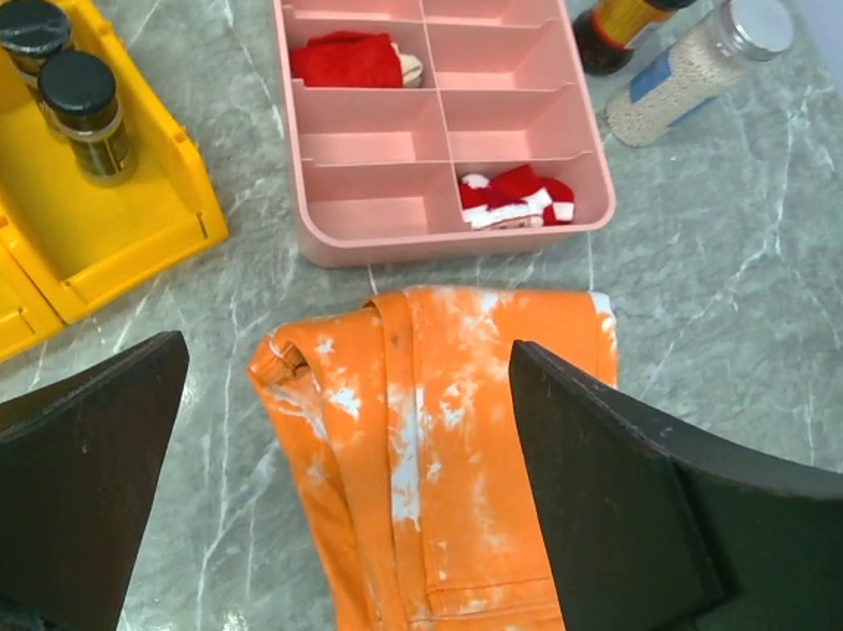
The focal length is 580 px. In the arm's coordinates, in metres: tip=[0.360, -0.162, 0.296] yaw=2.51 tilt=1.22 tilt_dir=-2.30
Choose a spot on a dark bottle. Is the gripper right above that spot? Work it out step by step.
Dark bottle: pixel (75, 80)
Where the gripper would land: (260, 427)
Error right in the picture: about -0.127 m
Error up in the picture: about 0.180 m
Picture right, in the arm's axes = (cos(yaw), sin(yaw)) = (cos(2.51), sin(2.51)) = (-0.807, 0.590)
Picture up, in the arm's axes = (-sin(yaw), cos(yaw)) = (-0.590, -0.807)
Move = error right * picture right + error up * picture up = -0.127 * (-0.807, 0.590) + 0.180 * (-0.590, -0.807) = (-0.004, -0.220) m
Target = tip + move = (0.360, -0.162) + (-0.004, -0.220) = (0.356, -0.382) m
Length of the move = sqrt((-0.004)^2 + (-0.220)^2) = 0.220 m
Lined up (within 0.02 m)? 0.220 >= 0.02, so no
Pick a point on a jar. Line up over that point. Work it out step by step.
Jar: pixel (749, 28)
Where the gripper would land: (260, 427)
Error right in the picture: about 0.318 m
Error up in the picture: about 0.280 m
Picture right, in the arm's axes = (cos(yaw), sin(yaw)) = (cos(2.51), sin(2.51)) = (-0.807, 0.590)
Picture up, in the arm's axes = (-sin(yaw), cos(yaw)) = (-0.590, -0.807)
Move = error right * picture right + error up * picture up = 0.318 * (-0.807, 0.590) + 0.280 * (-0.590, -0.807) = (-0.422, -0.038) m
Target = tip + move = (0.360, -0.162) + (-0.422, -0.038) = (-0.062, -0.200) m
Length of the move = sqrt((-0.422)^2 + (-0.038)^2) = 0.424 m
Lined up to begin with (within 0.02 m)? 0.424 >= 0.02, so no
